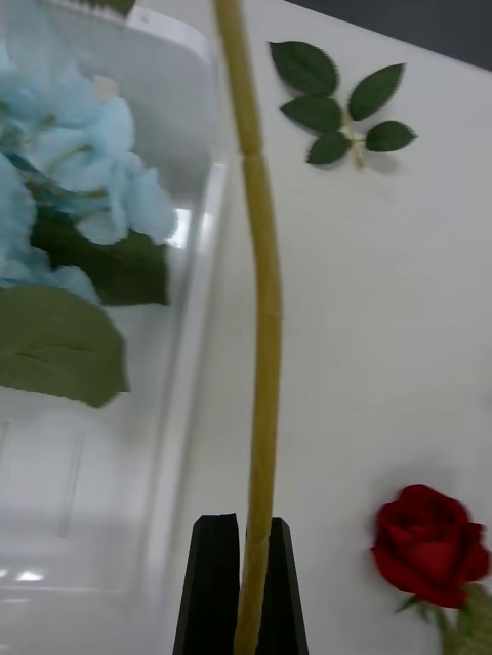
[request] I need to know which of pixel column 379, row 434 and pixel column 48, row 350 is farther from the camera.
[reply] pixel column 379, row 434
[request] For the log: distance between pixel column 379, row 434 and pixel column 48, row 350 (mm)? A rough figure will do. Leave out the unit.
[reply] 271
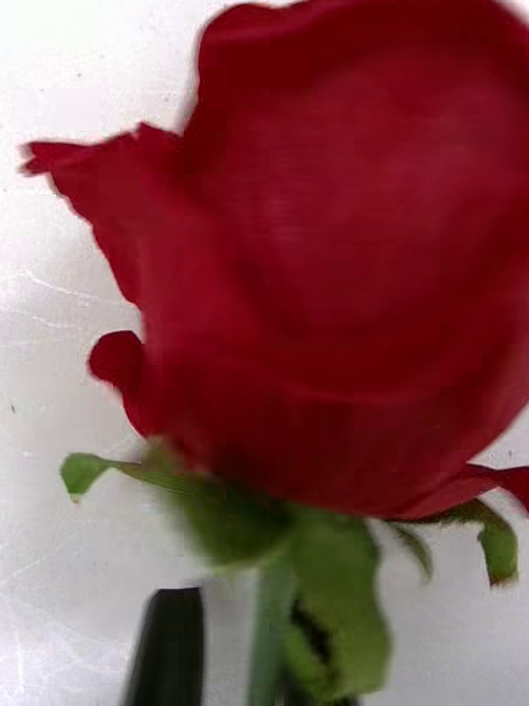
[request] For the log: distance between pixel column 88, row 672 and pixel column 88, row 490 (mm)? A rough figure will do. Leave out the unit.
[reply] 39
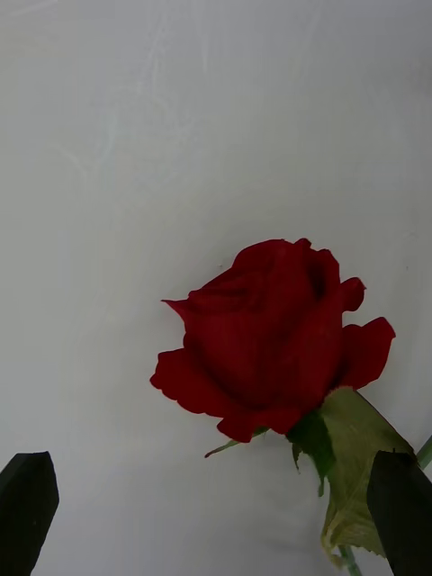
[request] For the log: distance between pixel column 247, row 508 and pixel column 296, row 183 (mm)? A rough figure will do. Leave out the unit.
[reply] 167
